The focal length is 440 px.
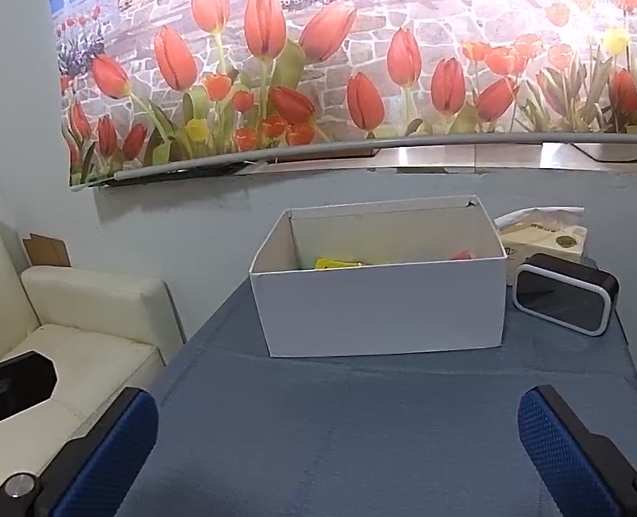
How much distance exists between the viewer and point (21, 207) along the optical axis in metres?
1.197

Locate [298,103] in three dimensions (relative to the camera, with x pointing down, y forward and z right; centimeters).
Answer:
(-27.6, 73.8, -3.7)

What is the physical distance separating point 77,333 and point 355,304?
1018 mm

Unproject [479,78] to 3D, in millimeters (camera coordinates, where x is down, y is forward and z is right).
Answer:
(-299, 639, 264)

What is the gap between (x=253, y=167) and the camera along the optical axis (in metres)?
0.884

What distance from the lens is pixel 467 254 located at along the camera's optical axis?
628 millimetres

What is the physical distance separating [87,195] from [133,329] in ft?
1.257

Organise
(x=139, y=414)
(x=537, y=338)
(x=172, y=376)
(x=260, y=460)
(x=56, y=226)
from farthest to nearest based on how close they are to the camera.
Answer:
(x=56, y=226)
(x=172, y=376)
(x=537, y=338)
(x=260, y=460)
(x=139, y=414)

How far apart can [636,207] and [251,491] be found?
29.53 inches

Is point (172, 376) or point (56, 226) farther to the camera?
point (56, 226)

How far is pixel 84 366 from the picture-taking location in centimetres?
97.8

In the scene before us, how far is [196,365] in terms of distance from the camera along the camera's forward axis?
534 mm

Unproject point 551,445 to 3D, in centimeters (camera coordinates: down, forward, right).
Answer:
(4.4, 8.5, 5.5)

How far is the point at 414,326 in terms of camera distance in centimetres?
48.0

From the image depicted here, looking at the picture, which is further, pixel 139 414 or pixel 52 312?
pixel 52 312

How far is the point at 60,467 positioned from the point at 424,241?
2.020 feet

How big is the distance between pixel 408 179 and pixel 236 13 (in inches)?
17.20

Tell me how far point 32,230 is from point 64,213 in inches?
9.24

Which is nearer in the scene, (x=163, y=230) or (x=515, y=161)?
(x=515, y=161)

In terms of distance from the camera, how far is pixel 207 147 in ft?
2.688

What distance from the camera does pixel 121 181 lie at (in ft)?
3.110

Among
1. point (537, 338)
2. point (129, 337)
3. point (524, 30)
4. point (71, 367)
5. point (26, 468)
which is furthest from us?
point (129, 337)

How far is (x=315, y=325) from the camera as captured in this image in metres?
0.498
